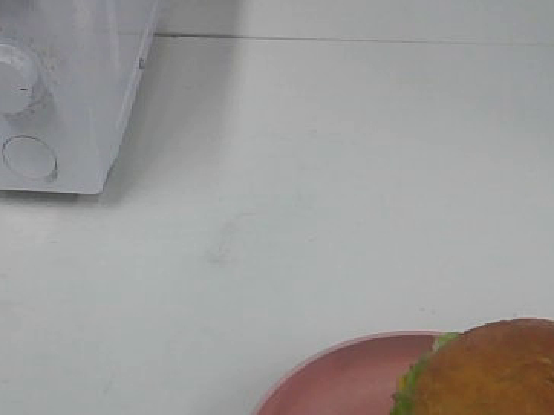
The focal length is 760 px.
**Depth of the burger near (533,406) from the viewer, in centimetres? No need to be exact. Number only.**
31

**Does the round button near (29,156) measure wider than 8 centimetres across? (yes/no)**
No

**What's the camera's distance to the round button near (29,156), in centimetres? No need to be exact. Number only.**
51

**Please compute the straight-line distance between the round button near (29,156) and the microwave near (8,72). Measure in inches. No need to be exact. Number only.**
3

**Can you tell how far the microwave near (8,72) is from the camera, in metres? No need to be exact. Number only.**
0.45

